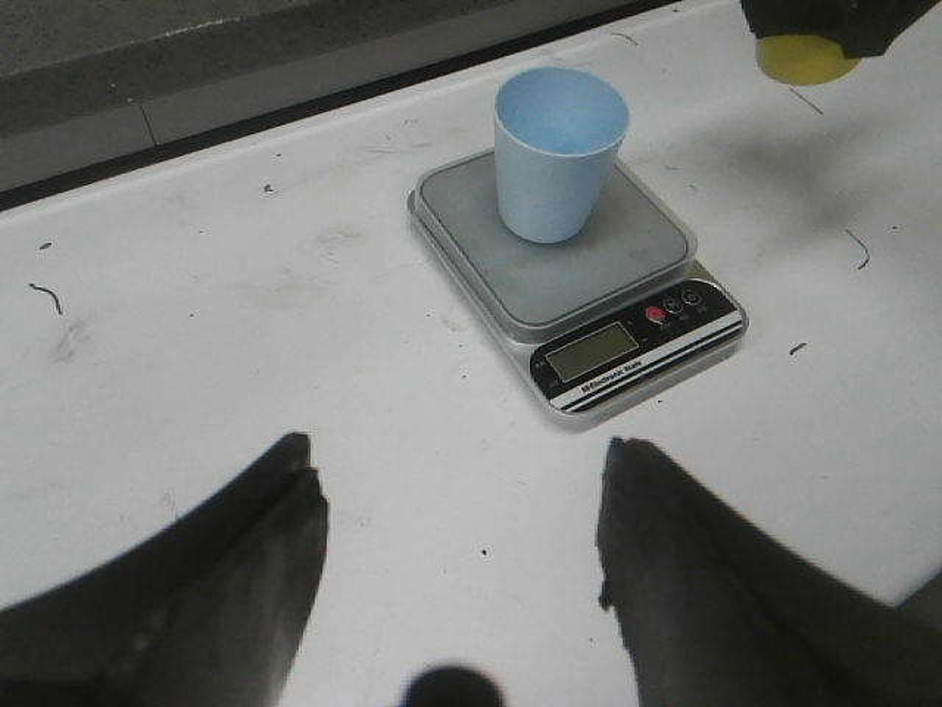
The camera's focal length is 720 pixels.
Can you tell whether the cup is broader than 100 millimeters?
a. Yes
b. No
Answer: b.
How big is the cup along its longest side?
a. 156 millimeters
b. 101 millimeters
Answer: b.
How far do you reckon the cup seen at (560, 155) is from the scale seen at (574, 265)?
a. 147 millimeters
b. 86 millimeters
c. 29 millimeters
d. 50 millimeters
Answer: b.
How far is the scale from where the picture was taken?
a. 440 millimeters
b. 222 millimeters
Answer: a.
